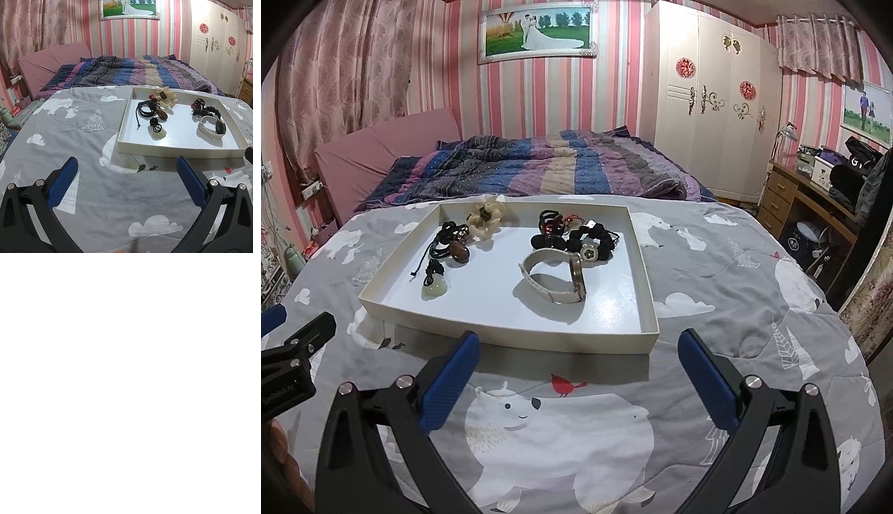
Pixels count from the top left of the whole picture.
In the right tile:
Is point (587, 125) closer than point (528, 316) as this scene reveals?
No

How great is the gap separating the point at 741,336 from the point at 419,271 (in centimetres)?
41.4

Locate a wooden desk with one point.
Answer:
(815,198)

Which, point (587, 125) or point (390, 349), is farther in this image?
point (587, 125)

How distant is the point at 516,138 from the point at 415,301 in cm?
283.3

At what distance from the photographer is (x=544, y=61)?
2020 mm

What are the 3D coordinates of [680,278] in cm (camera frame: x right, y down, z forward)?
(13.4, 2.3, 29.4)

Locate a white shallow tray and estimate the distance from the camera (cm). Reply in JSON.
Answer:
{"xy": [506, 336], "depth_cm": 19.8}

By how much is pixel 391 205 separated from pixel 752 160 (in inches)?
130.68

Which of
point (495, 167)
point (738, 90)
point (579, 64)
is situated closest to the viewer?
point (495, 167)

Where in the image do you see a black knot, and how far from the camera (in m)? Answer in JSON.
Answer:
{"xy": [435, 269], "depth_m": 0.270}

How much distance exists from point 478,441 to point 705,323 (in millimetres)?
248

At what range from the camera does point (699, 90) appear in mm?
1704

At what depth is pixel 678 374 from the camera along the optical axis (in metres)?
0.190

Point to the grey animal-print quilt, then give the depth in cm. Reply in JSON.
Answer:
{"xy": [715, 296], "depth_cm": 26.6}

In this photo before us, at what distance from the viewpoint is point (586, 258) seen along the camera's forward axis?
311mm

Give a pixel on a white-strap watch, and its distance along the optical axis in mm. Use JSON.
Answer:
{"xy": [557, 276], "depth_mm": 291}

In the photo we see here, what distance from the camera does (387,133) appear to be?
129.6 centimetres

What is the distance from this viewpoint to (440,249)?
31.1 cm

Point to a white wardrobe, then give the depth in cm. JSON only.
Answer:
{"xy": [712, 98], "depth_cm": 174.3}

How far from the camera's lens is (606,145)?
6.293 feet

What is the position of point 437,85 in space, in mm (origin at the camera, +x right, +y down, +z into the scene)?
(-1615, -2012, 1913)

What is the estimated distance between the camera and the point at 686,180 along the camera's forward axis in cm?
118.3
